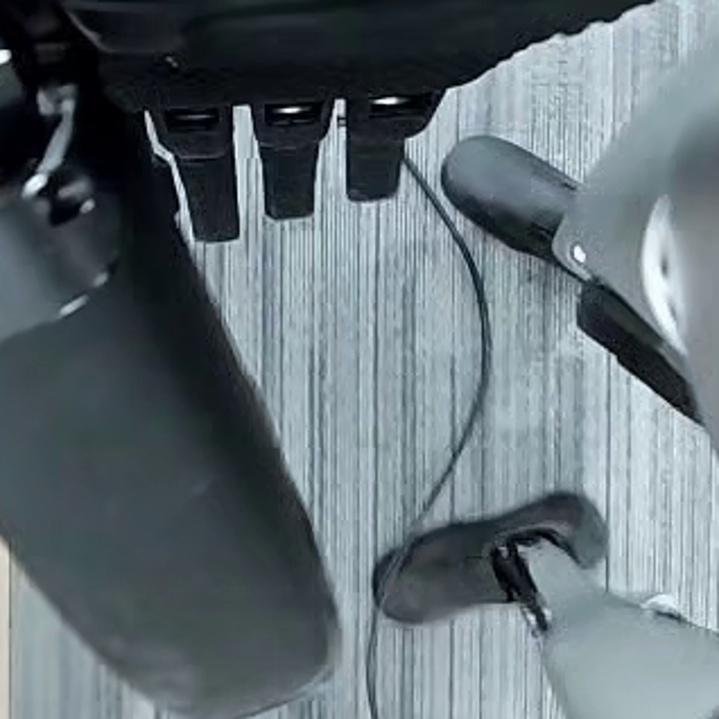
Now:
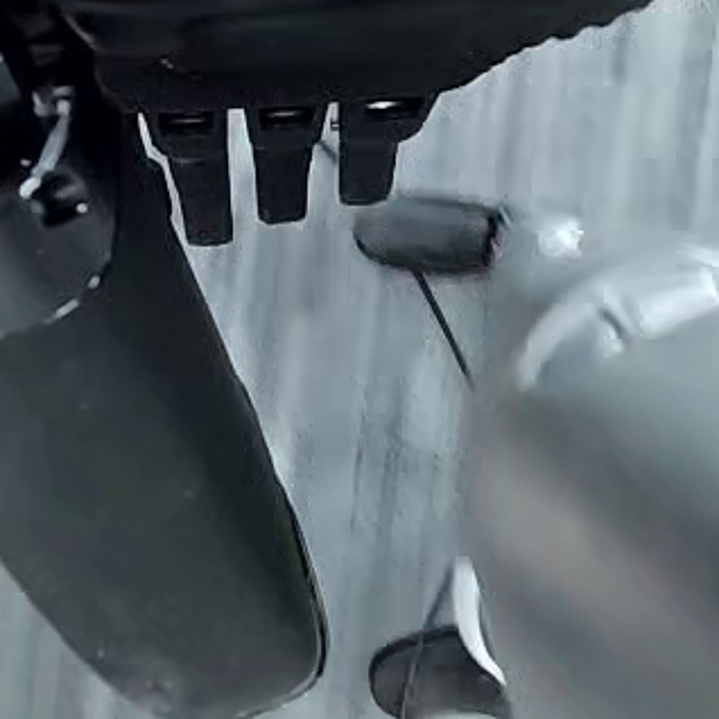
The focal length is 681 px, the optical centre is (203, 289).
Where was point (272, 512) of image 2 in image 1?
on the gripper
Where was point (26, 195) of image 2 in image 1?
moved
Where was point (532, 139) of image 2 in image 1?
hidden
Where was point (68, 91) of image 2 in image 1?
on the gripper
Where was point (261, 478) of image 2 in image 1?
on the gripper
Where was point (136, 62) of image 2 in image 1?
on the gripper
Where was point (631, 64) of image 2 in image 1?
out of view
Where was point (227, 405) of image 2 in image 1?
on the gripper
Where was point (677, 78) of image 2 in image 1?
out of view
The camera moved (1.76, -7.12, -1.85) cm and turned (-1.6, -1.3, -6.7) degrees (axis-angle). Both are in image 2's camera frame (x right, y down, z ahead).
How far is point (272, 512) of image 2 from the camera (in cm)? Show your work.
Match in image 1: it moves with the camera, so can't triangulate
Depth ≈ 9.3 cm
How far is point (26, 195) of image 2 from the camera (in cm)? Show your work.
Match in image 1: it moved, so can't triangulate
Depth ≈ 6.3 cm
